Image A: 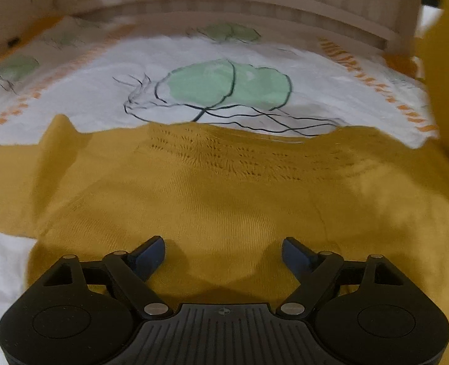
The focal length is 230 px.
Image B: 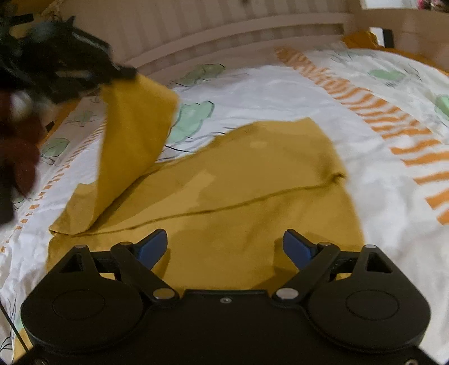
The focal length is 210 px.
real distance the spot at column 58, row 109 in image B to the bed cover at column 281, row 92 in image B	1317 mm
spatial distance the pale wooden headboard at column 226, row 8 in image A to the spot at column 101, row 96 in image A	864 mm
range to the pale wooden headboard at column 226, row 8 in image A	840 mm
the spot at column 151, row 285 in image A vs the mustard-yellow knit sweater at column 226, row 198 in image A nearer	The spot at column 151, row 285 in image A
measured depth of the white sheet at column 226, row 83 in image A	355 mm
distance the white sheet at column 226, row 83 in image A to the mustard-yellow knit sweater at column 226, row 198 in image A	256 mm
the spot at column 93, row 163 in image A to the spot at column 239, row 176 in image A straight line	132 mm
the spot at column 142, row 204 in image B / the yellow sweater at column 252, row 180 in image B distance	144 mm
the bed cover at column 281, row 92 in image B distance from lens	431 mm
